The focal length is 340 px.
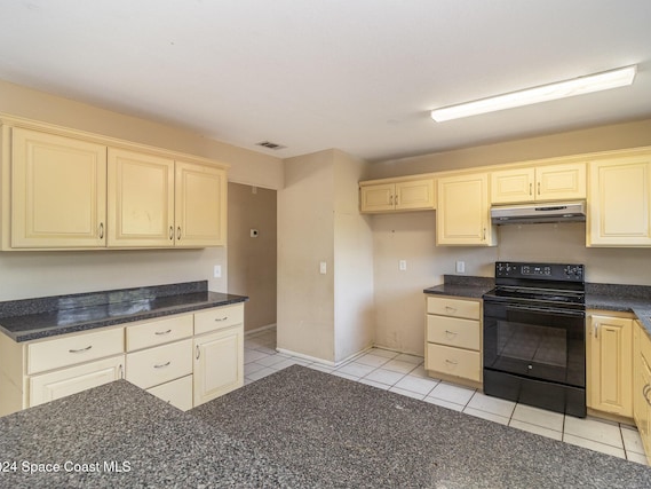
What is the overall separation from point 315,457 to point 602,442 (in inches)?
99.4

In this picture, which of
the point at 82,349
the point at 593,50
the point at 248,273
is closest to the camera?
the point at 593,50

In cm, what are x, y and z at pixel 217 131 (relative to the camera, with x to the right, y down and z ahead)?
(-97, -103, 313)

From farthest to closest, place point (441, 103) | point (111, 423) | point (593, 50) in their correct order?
point (441, 103) → point (593, 50) → point (111, 423)

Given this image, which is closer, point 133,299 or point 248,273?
point 133,299

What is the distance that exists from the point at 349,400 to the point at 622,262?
3.03m

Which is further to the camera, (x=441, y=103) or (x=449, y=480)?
(x=441, y=103)

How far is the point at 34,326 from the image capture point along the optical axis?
1986 millimetres

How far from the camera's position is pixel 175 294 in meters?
3.07

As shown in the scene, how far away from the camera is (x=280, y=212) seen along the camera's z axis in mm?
4135

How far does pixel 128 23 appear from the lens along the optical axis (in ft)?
5.37

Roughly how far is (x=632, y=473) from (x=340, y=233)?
315 cm

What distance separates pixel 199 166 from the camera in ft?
9.57

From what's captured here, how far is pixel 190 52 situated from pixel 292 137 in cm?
149

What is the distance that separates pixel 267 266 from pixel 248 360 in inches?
66.5

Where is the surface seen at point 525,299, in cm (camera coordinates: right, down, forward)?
(166, 45, 273)

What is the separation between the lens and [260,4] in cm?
148

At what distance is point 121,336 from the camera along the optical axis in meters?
2.21

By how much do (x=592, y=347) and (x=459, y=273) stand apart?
1.36 meters

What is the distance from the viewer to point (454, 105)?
97.1 inches

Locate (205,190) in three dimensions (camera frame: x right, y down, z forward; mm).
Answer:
(-1021, -460, 2952)

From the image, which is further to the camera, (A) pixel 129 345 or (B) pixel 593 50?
(A) pixel 129 345

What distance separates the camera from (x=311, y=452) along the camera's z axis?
784mm
